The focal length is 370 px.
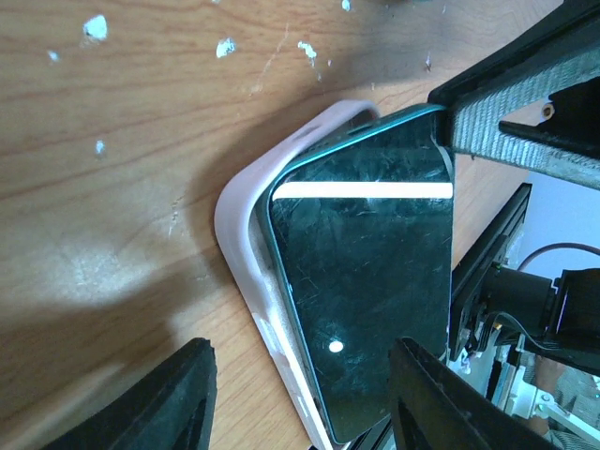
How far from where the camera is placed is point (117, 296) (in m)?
0.080

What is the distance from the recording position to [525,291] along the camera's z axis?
1.213 ft

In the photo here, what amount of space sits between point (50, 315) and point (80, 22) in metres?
0.054

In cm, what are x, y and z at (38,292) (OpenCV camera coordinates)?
(-4.8, 1.2, 6.8)

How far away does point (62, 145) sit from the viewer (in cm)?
6.6

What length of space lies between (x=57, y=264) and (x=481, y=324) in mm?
416

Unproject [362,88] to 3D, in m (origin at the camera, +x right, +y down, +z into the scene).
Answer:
(0.025, -0.053, 0.141)

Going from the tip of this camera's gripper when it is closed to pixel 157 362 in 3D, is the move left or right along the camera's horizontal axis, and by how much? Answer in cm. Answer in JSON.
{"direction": "left", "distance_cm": 3.7}

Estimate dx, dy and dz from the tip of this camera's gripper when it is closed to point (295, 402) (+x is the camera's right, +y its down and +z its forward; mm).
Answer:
(-2, 34, 48)

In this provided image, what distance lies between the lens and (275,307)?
0.108 m

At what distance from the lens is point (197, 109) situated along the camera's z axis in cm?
8.6

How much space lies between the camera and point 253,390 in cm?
12.8

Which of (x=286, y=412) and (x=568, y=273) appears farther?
(x=568, y=273)

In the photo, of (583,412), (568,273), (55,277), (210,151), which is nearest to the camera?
(55,277)

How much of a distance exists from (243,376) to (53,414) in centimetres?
5.7

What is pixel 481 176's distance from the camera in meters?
0.331

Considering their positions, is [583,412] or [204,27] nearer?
[204,27]

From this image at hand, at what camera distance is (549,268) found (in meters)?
0.648

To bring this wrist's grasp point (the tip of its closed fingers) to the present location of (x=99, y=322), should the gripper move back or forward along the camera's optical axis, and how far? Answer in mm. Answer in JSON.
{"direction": "back", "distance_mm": 17}

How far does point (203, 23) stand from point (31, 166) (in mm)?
48

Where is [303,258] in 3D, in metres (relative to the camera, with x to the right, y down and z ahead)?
(0.002, 0.009, 0.102)

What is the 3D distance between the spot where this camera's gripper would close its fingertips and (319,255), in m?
0.029

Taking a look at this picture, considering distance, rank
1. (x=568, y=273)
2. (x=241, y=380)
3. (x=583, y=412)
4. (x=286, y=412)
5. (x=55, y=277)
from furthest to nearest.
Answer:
(x=583, y=412)
(x=568, y=273)
(x=286, y=412)
(x=241, y=380)
(x=55, y=277)

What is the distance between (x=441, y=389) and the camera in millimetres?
64

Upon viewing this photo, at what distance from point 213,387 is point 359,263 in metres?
0.056

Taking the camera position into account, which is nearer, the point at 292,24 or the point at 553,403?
the point at 292,24

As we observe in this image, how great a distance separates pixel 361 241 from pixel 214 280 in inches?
1.80
